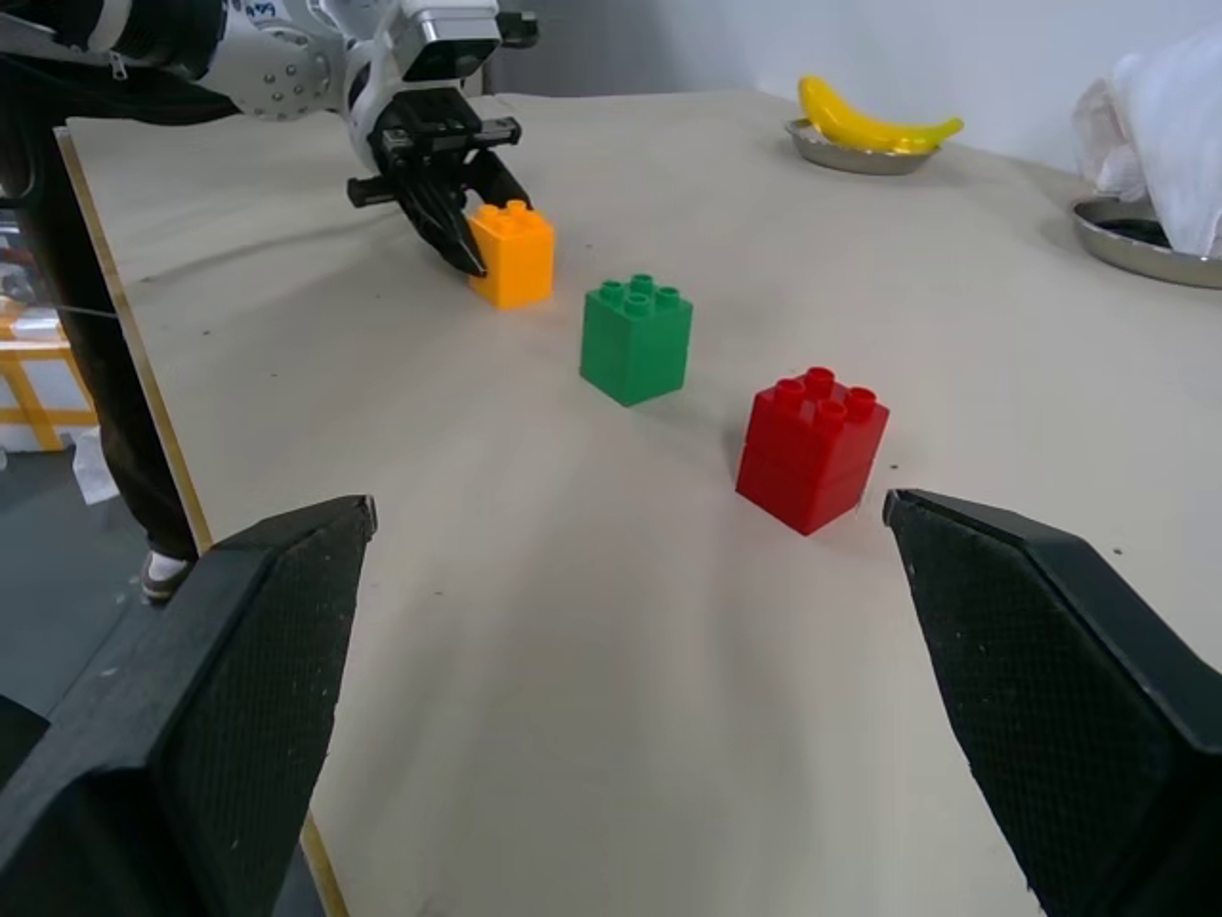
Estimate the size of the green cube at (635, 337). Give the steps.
True span: about 5.2 cm
Endpoints: (630, 404), (641, 276)
Span in pixels = sqrt((641 - 630)^2 + (404 - 276)^2) = 128 px
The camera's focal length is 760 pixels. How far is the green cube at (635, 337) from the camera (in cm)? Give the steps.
Distance = focal length * true span / span in pixels = 760 * 5.2 / 128 = 30.9 cm
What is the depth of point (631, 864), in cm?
15.5
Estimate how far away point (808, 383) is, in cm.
25.1
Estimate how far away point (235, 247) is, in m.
0.424
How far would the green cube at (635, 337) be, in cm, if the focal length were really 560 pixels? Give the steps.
Distance = focal length * true span / span in pixels = 560 * 5.2 / 128 = 22.8 cm
